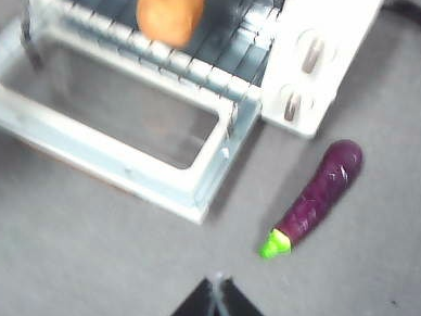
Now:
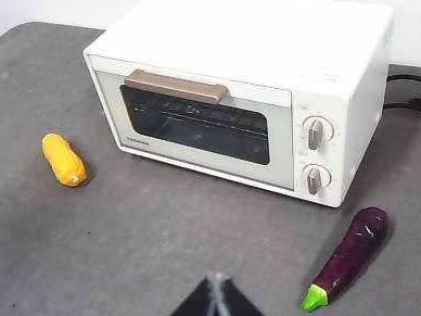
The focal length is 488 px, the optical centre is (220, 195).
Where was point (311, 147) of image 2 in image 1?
[306, 69]
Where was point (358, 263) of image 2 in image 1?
[327, 208]
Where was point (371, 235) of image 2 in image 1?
[345, 176]
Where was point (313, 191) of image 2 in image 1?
[288, 117]
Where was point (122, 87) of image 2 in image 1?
out of view
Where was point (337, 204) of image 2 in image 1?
[310, 132]
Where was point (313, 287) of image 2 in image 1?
[275, 232]
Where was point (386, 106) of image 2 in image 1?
hidden
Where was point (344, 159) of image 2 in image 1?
[337, 86]
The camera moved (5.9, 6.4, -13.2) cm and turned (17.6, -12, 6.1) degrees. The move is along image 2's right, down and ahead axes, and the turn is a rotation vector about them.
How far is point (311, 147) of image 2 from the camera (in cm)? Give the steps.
Same point in image 1: (306, 69)
Lens distortion: small
Without the rotation = (306, 69) rotated by (-17.6, 12, -6.1) degrees = (406, 205)
Parallax in x = 406 - 311 = 95 px
Pixels from centre = 406 - 220 = 186 px
Depth = (focal length · move right - pixels from centre · move ahead) / parallax = (488 · 5.9 - 186 · (-13.2)) / 95 = (2879.2 - (-2455.2)) / 95 = 5334.4 / 95 = 56.2 cm
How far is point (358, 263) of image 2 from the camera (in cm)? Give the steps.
Same point in image 1: (327, 208)
Lens distortion: small
Without the rotation = (327, 208) rotated by (-17.6, 12, -6.1) degrees = (461, 352)
Parallax in x = 461 - 358 = 103 px
Pixels from centre = 461 - 220 = 241 px
Depth = (focal length · move right - pixels from centre · move ahead) / parallax = (488 · 5.9 - 241 · (-13.2)) / 103 = (2879.2 - (-3181.2)) / 103 = 6060.4 / 103 = 58.8 cm
